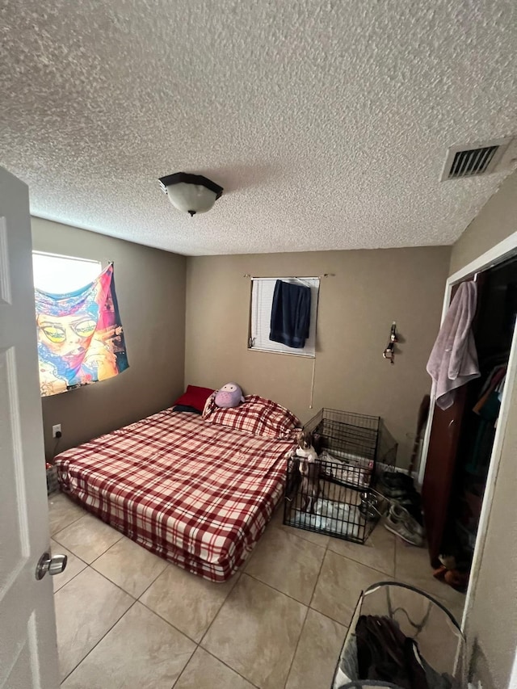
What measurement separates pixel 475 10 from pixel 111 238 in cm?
298

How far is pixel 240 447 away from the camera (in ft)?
8.74

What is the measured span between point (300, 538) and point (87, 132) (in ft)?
8.71

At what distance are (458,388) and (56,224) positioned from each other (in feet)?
11.1

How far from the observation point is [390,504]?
7.26 feet

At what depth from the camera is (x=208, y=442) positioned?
8.99 feet

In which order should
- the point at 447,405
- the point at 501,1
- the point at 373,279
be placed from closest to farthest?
the point at 501,1 < the point at 447,405 < the point at 373,279

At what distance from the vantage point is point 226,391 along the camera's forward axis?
10.8ft

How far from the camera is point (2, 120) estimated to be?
963 millimetres

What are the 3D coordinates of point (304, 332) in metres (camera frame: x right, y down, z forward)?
(0.52, -0.14, 2.96)

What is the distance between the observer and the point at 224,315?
3.51 m

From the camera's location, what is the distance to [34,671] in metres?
0.74

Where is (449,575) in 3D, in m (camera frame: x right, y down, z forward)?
(1.18, 1.43, 1.62)

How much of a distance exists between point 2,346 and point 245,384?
2.87m

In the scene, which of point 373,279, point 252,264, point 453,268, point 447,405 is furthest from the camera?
point 252,264

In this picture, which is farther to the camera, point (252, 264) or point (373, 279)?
point (252, 264)

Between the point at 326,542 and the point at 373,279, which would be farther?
the point at 373,279

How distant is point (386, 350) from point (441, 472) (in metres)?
1.19

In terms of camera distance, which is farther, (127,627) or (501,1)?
(127,627)

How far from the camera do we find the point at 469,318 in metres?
1.56

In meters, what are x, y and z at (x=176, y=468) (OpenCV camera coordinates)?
(-0.70, 1.06, 2.25)

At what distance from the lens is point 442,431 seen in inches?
77.0

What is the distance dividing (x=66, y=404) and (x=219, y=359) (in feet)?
5.70
